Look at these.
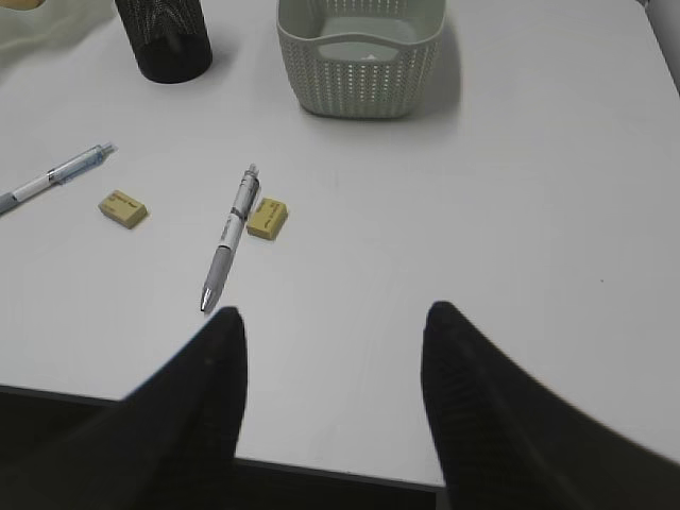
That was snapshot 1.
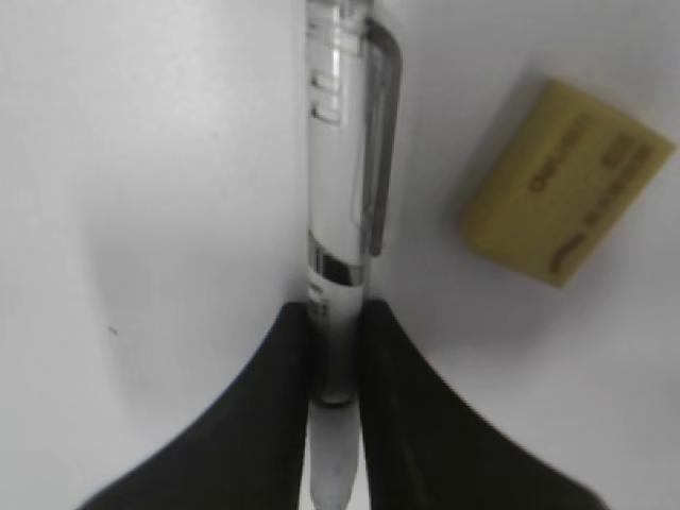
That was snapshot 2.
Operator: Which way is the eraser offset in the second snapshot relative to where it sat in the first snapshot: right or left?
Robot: right
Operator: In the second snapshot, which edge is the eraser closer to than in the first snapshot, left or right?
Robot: right
